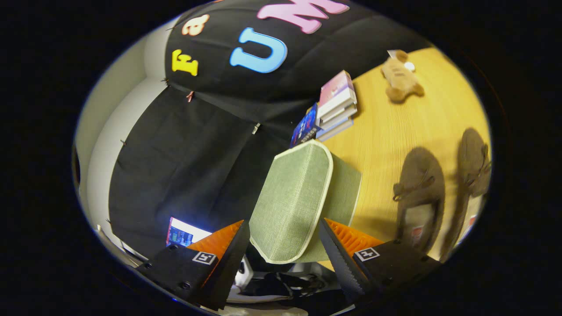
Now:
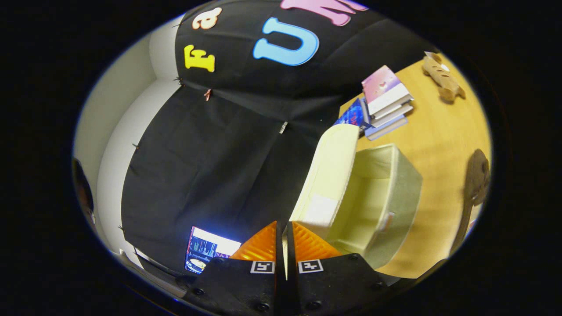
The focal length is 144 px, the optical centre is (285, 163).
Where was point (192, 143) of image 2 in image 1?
[173, 141]
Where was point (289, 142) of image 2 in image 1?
[260, 142]
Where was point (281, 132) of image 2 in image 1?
[253, 133]
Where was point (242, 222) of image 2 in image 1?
[215, 214]
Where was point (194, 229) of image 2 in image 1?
[172, 220]
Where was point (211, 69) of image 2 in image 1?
[194, 73]
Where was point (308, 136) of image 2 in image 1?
[277, 136]
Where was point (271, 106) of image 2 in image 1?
[246, 108]
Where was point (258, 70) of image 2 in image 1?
[234, 76]
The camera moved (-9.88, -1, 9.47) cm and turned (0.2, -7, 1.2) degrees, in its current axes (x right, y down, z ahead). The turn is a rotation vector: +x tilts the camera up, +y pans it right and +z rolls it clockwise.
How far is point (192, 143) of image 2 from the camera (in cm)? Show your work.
Match in image 1: (173, 141)
Lens distortion: too large to triangulate
Depth by eye ≈ 95.2 cm
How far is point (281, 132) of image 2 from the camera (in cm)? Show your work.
Match in image 1: (253, 133)
Lens distortion: too large to triangulate
Depth by eye ≈ 109.1 cm
